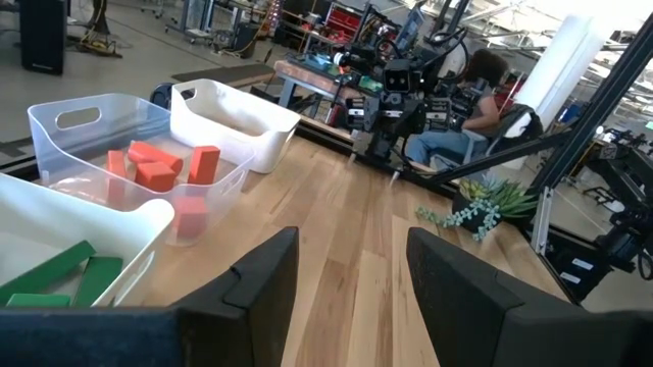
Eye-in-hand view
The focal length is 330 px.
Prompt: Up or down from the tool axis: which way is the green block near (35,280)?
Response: down

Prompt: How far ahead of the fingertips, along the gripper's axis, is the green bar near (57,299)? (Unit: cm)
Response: 7.9

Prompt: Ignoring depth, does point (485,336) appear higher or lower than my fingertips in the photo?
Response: lower

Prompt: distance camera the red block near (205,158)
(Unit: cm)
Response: 40.4

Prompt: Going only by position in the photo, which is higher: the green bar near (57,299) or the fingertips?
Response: the fingertips

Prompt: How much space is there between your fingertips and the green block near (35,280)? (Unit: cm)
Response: 25.1

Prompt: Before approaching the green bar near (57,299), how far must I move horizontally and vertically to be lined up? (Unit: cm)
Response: left 18.8 and down 8.7

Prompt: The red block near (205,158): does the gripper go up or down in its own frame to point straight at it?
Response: down

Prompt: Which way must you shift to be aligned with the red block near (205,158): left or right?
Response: left

